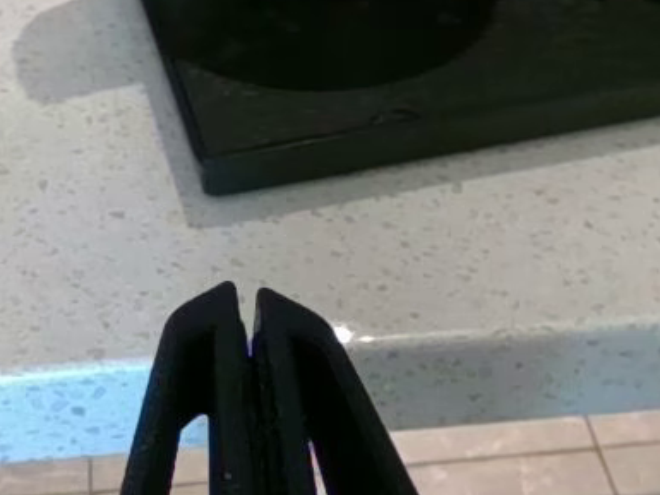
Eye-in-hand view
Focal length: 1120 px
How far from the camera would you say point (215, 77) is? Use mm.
From the viewpoint of this photo, point (215, 77) is 406 millimeters away.

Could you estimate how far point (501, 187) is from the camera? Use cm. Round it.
Looking through the camera, point (501, 187) is about 37 centimeters away.

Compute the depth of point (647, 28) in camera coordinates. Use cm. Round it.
Measured from the camera, point (647, 28) is 44 centimeters away.

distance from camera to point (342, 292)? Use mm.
Point (342, 292) lies at roughly 327 millimeters from the camera.

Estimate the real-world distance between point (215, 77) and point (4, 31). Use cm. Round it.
From point (215, 77) to point (4, 31) it is 9 centimeters.

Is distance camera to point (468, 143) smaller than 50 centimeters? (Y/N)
Y

